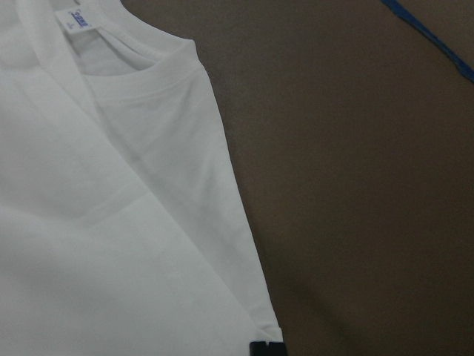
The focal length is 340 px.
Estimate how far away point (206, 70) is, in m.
0.25
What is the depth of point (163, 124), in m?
0.23
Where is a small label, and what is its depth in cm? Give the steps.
Pixel: (75, 20)
Edges: (61, 23), (90, 16)
Apparent size = sqrt((90 - 61)^2 + (23 - 16)^2) = 30 px
Physical size ≈ 2.4 cm
Depth = focal length * physical size / apparent size = 340 * 2.4 / 30 = 27.2 cm
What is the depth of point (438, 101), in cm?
23.3
